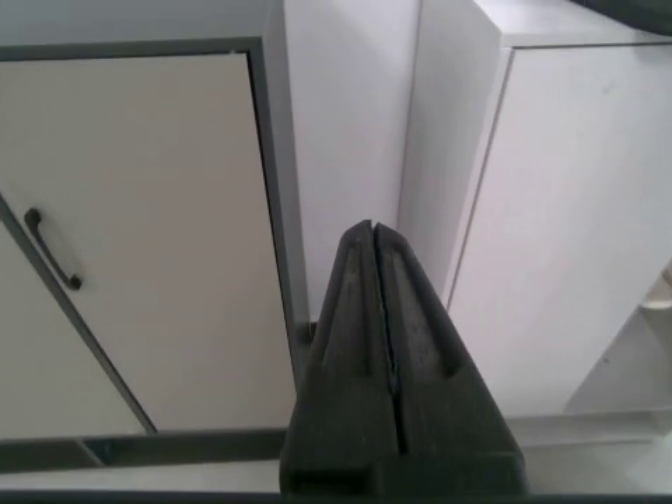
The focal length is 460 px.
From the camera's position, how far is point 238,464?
0.87 metres

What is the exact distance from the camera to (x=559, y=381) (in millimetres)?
709

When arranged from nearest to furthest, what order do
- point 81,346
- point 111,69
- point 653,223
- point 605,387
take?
point 111,69 → point 653,223 → point 81,346 → point 605,387

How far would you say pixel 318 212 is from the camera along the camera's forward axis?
0.82 metres

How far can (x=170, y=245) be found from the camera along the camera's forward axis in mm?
468

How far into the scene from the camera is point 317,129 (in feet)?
2.31

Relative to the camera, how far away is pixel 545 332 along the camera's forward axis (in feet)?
2.00

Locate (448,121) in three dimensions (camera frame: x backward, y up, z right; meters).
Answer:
(-0.482, 0.137, 0.118)

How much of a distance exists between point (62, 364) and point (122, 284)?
0.20 m

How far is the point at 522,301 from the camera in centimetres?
55.9

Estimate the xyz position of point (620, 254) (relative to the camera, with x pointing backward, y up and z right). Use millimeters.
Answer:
(-507, -2, 318)

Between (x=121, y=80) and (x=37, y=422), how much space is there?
24.68 inches

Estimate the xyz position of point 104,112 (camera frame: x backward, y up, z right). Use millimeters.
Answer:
(-365, 111, -185)

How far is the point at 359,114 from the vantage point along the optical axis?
688 mm

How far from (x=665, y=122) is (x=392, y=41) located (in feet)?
1.14

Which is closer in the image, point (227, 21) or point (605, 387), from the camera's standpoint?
point (227, 21)

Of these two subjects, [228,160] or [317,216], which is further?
[317,216]

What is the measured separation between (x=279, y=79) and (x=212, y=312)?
10.93 inches

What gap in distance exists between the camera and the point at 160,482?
846mm

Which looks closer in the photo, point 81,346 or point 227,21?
point 227,21

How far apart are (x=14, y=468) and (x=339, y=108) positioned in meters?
0.89

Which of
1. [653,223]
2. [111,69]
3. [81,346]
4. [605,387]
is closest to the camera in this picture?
[111,69]

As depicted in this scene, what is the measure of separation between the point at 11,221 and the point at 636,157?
1.933ft
